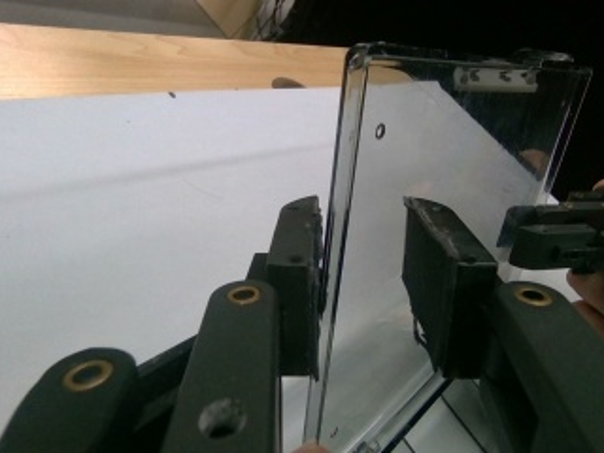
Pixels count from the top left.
Q: Which is closer: pixel 121,116, pixel 552,374?
A: pixel 552,374
Q: What's the distance from my viewpoint to pixel 444,253 in m? Leave out the unit.
A: 0.082
Q: Given 0.4 m, is pixel 153,195 nearer the camera than that? Answer yes or no.
A: yes
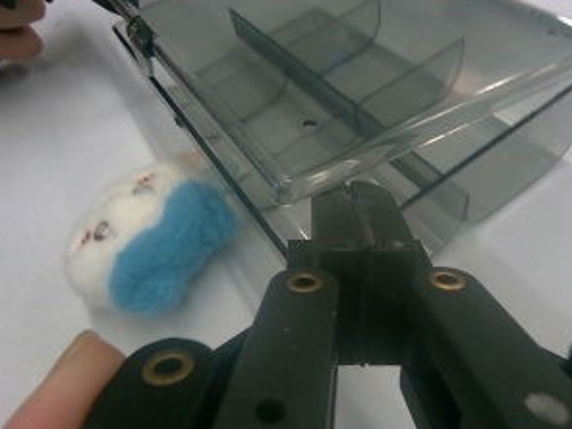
Q: Which is closer: pixel 53,314, pixel 39,174?
A: pixel 53,314
Q: What's the distance from my viewpoint to pixel 509,306 in m? Leave out the unit.
A: 0.134
Q: Given 0.1 m, is pixel 132,145 nearer the camera than that? Answer yes or no.
A: no
